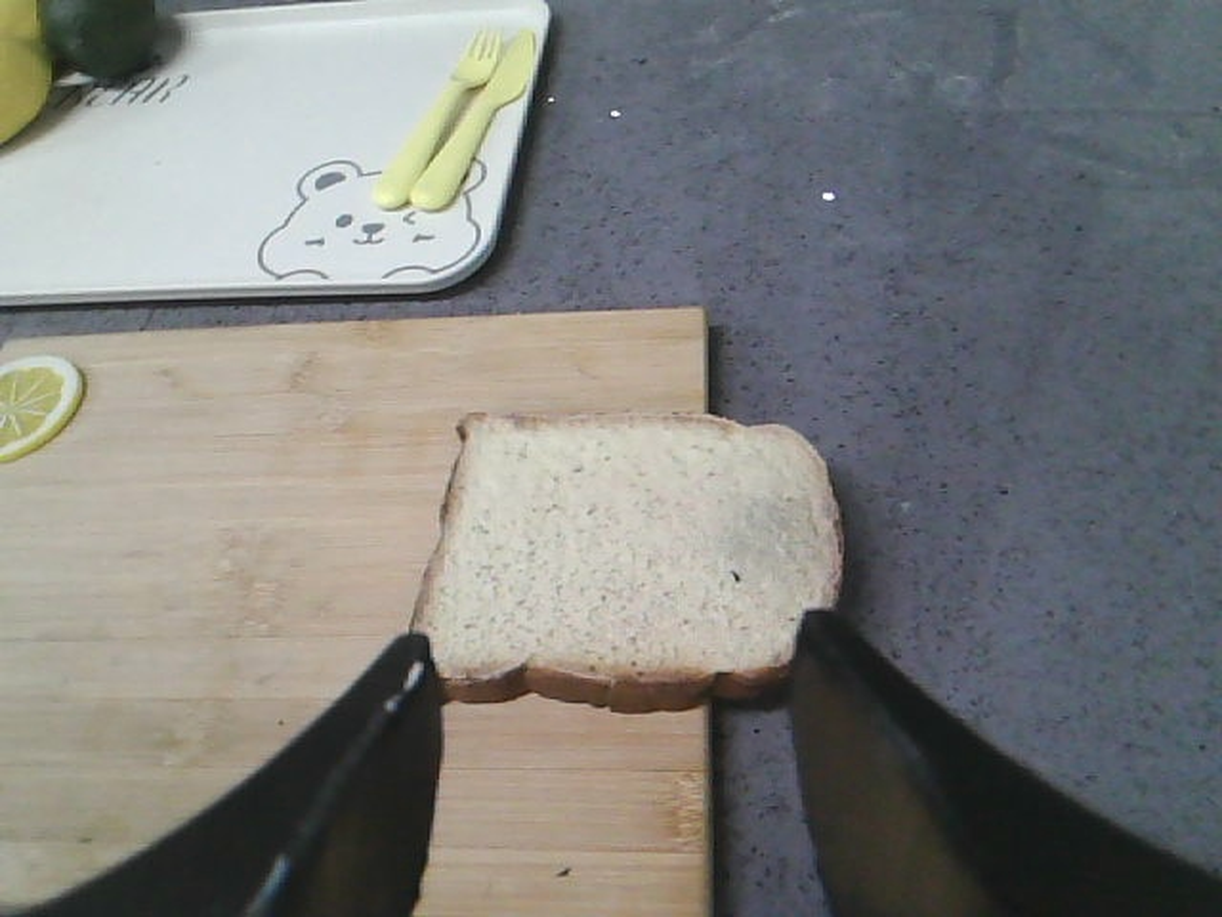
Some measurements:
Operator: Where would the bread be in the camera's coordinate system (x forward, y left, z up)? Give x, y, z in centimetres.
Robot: (31.1, -0.9, -4.2)
